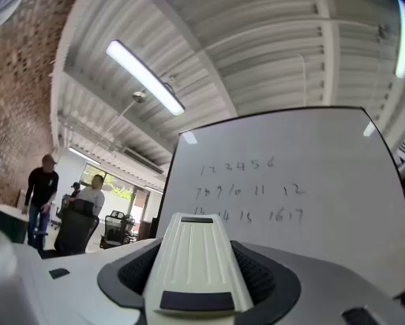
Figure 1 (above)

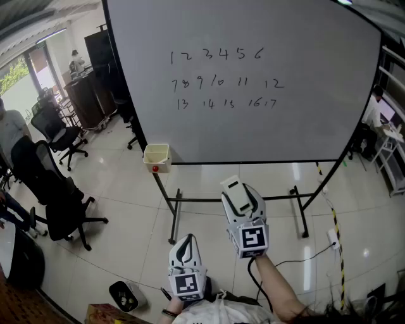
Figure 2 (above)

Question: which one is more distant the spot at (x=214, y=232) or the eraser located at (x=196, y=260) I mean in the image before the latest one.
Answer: the spot at (x=214, y=232)

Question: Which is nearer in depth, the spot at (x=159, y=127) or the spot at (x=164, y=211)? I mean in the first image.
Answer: the spot at (x=164, y=211)

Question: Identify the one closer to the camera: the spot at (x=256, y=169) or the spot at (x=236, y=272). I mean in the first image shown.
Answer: the spot at (x=236, y=272)

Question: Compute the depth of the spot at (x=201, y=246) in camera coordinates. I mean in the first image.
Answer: 8.3 centimetres

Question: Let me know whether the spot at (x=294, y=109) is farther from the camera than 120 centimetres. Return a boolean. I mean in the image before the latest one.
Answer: false

